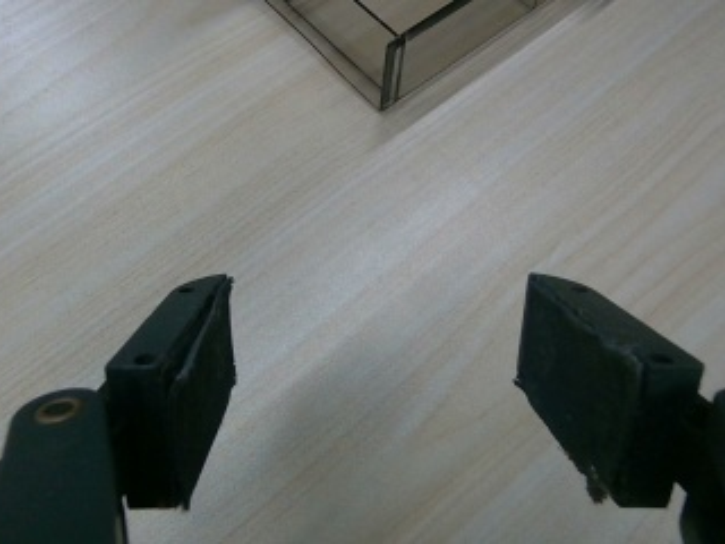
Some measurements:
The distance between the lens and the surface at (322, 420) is 13.2 cm.
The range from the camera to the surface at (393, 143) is 16.6 cm.
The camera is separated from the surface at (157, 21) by 18.7 cm.
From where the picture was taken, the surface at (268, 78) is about 17.7 cm away.
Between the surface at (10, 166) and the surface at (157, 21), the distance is 7.9 cm.
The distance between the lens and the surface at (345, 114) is 17.1 cm.
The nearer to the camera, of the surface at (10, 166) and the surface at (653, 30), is the surface at (10, 166).
